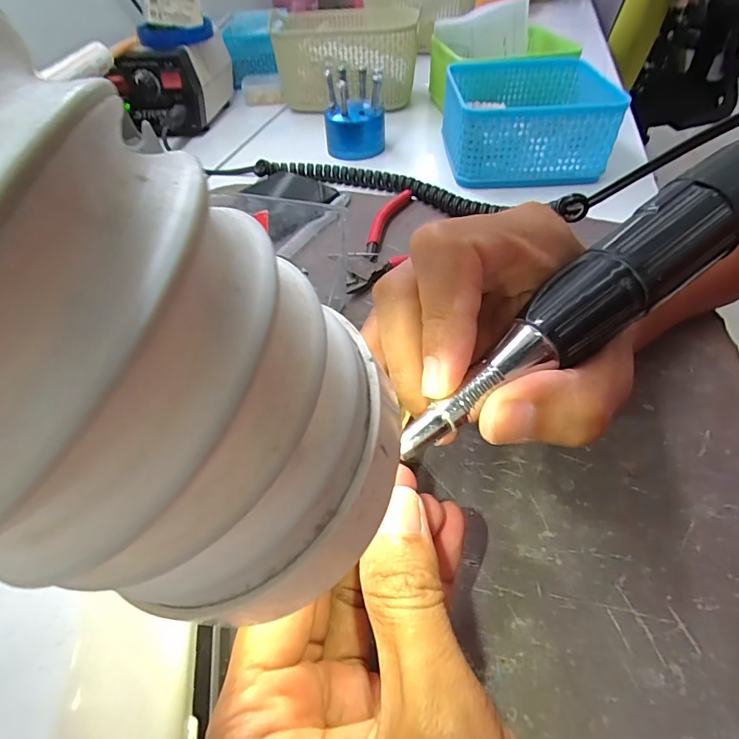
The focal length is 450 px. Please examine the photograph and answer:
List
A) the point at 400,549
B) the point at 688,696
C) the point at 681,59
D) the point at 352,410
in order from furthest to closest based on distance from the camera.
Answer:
the point at 681,59
the point at 688,696
the point at 400,549
the point at 352,410

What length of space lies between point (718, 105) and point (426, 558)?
1.884 m

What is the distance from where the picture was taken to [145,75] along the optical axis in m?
0.448

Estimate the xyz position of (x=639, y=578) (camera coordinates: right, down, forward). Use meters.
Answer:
(0.101, 0.078, 0.176)

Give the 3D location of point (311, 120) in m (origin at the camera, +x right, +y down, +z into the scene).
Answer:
(-0.071, -0.303, 0.537)

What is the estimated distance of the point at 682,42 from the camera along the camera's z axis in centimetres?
140.7

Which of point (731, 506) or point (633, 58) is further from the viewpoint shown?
point (633, 58)

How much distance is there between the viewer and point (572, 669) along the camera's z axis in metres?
0.158

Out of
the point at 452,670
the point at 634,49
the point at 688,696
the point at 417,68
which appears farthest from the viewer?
the point at 634,49

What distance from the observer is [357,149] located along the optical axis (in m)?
0.428

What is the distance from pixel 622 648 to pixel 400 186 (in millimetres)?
337

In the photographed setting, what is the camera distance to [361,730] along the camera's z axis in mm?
103

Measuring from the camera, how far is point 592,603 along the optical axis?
6.72 inches

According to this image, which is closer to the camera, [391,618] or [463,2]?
[391,618]

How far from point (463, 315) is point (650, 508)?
0.443ft

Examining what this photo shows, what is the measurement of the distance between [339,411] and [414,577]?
64 mm

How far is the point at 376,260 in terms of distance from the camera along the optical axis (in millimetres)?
306

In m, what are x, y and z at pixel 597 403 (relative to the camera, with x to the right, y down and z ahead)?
(0.061, 0.009, 0.124)

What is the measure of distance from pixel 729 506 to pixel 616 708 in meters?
0.097

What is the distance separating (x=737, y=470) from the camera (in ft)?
0.672

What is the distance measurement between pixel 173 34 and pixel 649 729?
2.079 ft

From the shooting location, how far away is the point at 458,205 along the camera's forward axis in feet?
1.136

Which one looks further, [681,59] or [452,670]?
[681,59]
